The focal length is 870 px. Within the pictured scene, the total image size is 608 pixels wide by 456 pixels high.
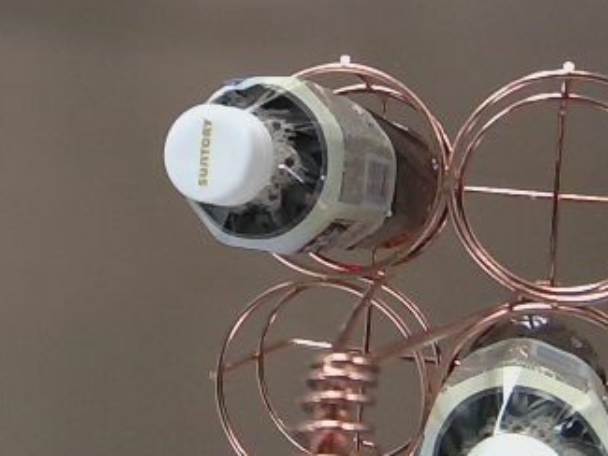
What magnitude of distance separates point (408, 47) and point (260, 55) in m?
0.103

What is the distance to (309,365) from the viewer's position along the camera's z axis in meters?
0.603

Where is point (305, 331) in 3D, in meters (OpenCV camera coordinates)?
(0.001, 0.070, 0.604)

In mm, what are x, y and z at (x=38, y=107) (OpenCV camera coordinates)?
(-194, -88, 621)

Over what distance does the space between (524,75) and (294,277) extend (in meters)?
0.207

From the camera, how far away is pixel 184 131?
28.5cm

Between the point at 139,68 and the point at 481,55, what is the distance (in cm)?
24.0

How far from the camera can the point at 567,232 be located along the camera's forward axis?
0.589 m

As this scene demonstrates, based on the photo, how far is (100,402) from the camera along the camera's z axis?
61.7cm

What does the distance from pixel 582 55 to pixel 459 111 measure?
89mm

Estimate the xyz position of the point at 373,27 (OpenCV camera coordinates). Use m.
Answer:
(0.048, -0.140, 0.600)

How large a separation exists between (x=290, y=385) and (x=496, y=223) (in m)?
0.177

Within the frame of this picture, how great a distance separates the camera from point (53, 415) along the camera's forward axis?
0.620m

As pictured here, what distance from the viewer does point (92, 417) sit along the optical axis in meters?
0.617

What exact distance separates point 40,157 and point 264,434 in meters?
0.252

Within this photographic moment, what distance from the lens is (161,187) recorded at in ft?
2.012

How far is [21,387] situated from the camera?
622mm

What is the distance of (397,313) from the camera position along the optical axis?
1.924ft
